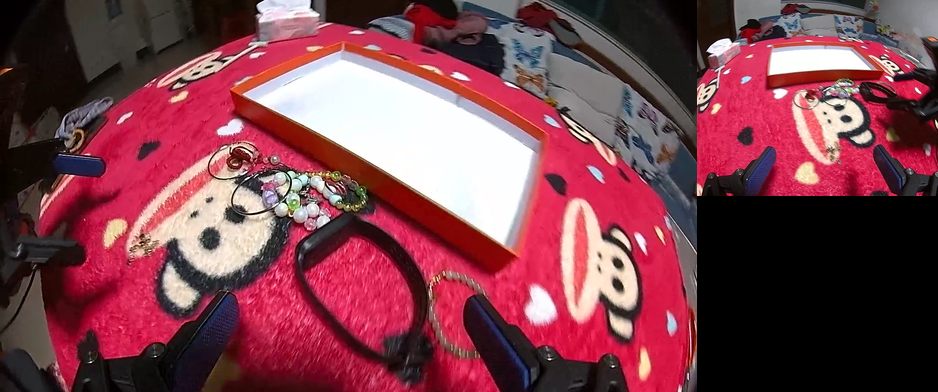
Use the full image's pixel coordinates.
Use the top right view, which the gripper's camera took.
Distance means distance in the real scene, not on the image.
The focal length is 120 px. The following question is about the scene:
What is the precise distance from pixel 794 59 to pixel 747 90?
164 mm

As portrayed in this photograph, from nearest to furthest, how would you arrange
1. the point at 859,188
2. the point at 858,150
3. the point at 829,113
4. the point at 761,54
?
the point at 859,188 → the point at 858,150 → the point at 829,113 → the point at 761,54

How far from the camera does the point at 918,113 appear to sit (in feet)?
0.39

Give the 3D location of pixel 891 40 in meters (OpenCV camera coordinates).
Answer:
(1.341, -1.143, 1.708)

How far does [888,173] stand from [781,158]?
0.431 feet

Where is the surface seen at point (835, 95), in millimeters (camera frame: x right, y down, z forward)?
(36, -5, 230)

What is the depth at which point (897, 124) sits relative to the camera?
0.626 ft

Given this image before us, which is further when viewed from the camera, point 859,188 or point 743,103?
point 743,103

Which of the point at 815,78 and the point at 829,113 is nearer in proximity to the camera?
the point at 829,113

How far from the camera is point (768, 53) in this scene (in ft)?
1.23

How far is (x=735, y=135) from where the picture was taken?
0.15 metres

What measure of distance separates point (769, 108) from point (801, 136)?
8.2 cm

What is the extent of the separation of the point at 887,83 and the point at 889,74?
8.1cm

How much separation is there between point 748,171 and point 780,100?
160mm

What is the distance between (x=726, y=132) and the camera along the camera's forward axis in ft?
0.51

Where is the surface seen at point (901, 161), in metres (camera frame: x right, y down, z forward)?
(0.138, 0.100, 0.137)

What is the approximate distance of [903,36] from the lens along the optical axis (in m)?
1.56

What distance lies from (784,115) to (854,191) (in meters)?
0.16

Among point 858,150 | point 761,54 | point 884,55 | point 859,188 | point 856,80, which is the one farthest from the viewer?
point 884,55

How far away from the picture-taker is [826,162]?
0.14m

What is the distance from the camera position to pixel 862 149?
6.11 inches

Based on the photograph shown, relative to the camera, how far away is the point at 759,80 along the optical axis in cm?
25.8
